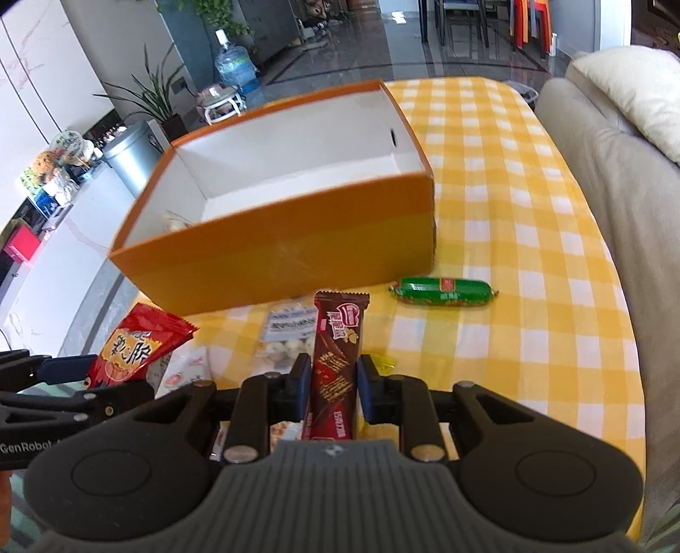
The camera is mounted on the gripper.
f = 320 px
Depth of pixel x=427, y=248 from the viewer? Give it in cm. Around 25.8 cm.
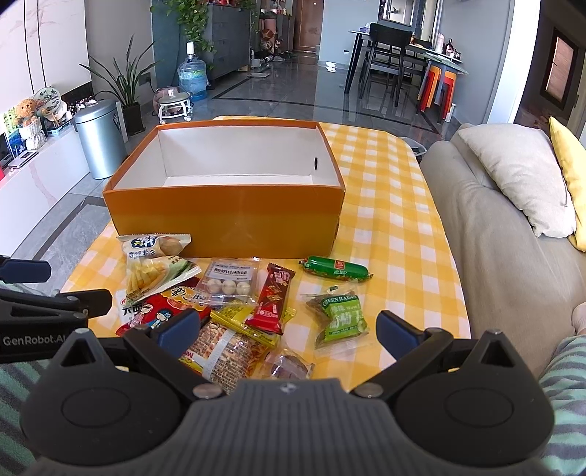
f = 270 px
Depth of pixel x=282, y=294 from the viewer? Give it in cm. Around 29.3 cm.
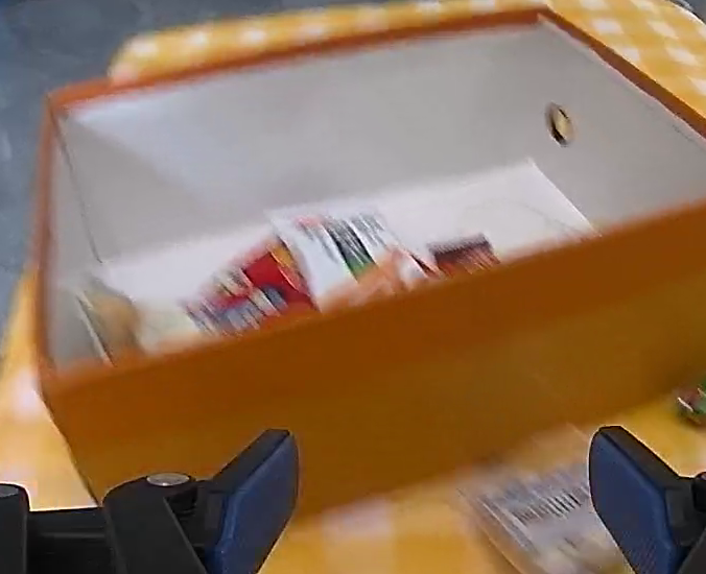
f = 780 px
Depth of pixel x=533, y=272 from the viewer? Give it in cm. Around 26.5 cm.
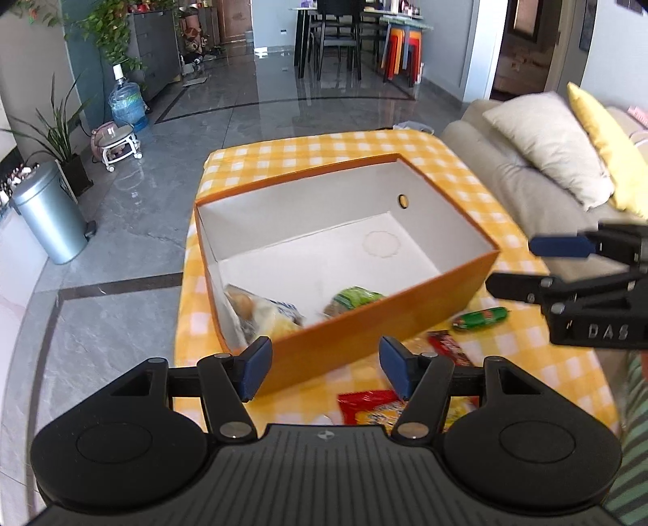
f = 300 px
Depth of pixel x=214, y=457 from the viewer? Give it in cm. Around 5.1 cm.
